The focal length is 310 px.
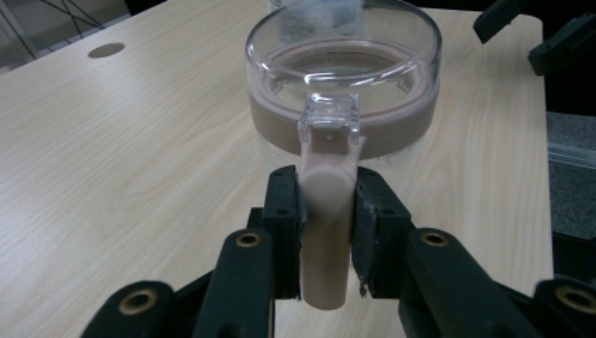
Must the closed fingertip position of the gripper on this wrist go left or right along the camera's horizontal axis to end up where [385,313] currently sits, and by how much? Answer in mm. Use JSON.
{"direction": "right", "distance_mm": 33}

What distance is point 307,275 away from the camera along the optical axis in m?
0.096

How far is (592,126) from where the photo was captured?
112.9 centimetres

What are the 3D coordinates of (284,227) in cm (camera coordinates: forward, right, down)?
(7.4, -0.3, 1.4)

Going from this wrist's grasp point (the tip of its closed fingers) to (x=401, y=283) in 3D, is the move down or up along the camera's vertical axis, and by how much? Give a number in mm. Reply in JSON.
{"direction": "down", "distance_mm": 23}

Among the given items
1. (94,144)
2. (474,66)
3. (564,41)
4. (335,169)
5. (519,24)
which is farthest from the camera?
(519,24)

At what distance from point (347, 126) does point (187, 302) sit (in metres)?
0.055

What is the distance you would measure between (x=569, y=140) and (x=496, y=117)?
1.177 meters

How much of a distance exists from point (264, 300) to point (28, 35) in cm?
177.0

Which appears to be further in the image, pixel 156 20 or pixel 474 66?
pixel 156 20

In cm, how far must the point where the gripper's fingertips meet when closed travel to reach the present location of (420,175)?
12.5

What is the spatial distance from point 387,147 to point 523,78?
0.945ft

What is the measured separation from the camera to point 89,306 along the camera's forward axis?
0.161 m

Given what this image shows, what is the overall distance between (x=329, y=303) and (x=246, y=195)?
4.80 inches

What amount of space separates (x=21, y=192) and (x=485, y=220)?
32.6 cm

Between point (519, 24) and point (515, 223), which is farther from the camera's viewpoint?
point (519, 24)

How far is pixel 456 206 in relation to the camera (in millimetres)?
191

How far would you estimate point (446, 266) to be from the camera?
61mm

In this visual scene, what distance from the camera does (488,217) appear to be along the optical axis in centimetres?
18.3

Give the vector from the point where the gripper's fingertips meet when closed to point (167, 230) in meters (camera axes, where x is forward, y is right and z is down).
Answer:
(0.081, -0.093, 0.033)

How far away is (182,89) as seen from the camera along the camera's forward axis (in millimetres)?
330

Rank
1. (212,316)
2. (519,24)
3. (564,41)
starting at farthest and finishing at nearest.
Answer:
(519,24), (564,41), (212,316)

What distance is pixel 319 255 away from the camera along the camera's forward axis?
0.294 ft

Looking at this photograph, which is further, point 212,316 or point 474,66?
point 474,66

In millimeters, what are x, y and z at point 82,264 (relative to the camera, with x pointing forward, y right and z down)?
(180, -128, 57)

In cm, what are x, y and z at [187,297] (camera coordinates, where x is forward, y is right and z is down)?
(6.6, -2.4, 2.8)

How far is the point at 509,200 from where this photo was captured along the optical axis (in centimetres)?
19.0
